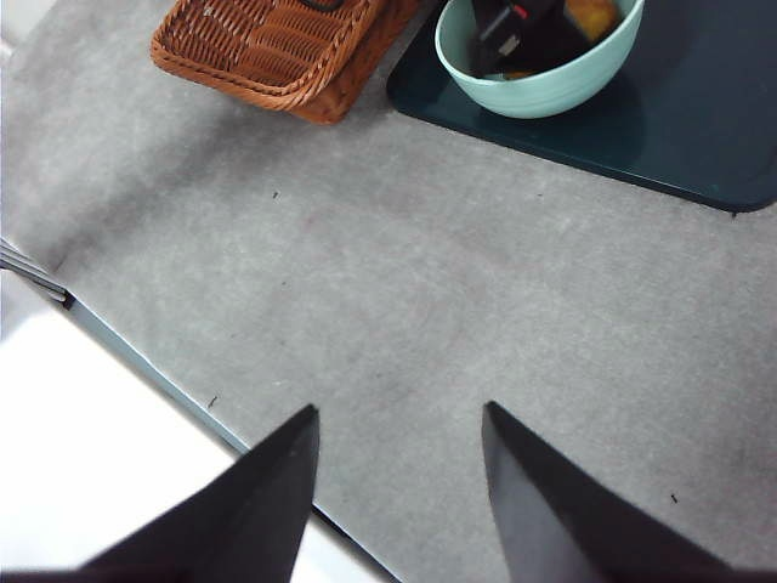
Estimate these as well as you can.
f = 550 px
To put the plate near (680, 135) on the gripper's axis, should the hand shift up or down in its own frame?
up
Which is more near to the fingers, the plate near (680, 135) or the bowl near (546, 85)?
the bowl
